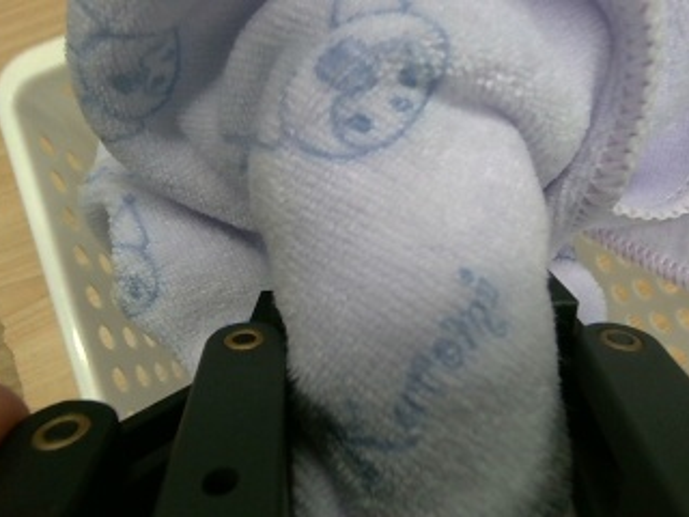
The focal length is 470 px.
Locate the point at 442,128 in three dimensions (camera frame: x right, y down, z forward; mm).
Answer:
(15, -20, 72)

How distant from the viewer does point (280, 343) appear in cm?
8.0

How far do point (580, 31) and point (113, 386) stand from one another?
0.160 m

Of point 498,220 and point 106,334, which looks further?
point 106,334

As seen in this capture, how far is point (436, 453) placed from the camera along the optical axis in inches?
2.71

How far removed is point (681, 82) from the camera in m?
0.086

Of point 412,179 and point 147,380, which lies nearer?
point 412,179

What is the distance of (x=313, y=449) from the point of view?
0.074m

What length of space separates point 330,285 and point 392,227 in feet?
0.044

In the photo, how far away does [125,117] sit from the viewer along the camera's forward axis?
9.0cm

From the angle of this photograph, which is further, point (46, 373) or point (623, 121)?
point (46, 373)

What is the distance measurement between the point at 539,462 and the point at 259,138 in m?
0.067

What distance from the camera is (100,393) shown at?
145 millimetres

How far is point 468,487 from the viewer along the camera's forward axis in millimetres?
69

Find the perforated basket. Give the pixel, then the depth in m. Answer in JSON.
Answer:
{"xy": [39, 194], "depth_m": 0.158}

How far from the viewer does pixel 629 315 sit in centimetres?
20.3

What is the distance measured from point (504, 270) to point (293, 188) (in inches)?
1.38

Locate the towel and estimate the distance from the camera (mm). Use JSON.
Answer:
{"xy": [405, 268], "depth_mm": 69}

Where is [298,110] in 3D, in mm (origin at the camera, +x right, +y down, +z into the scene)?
(-7, -23, 74)
